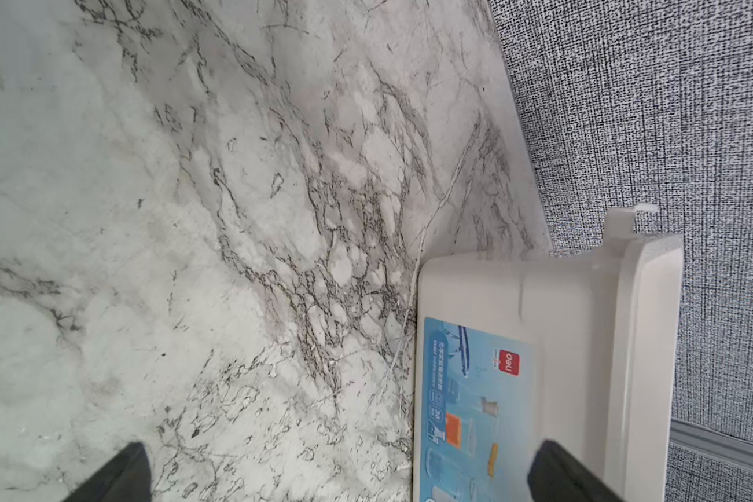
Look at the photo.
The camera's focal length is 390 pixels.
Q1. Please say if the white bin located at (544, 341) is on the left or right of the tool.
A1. right

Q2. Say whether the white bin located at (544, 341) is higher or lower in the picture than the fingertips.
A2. higher

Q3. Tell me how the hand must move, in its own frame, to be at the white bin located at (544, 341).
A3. right 146mm, down 92mm, forward 151mm

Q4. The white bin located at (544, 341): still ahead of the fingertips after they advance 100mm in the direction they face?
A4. yep

